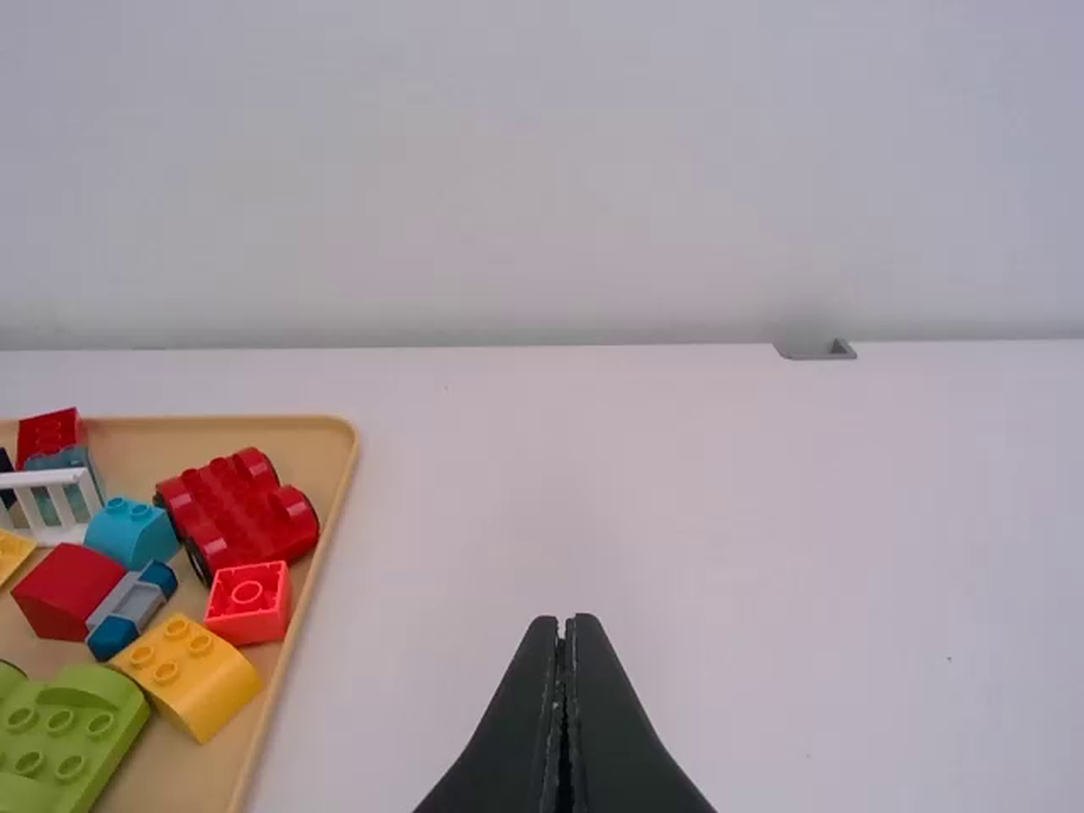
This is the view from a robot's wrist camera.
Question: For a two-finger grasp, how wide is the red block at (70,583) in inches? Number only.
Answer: 1.3

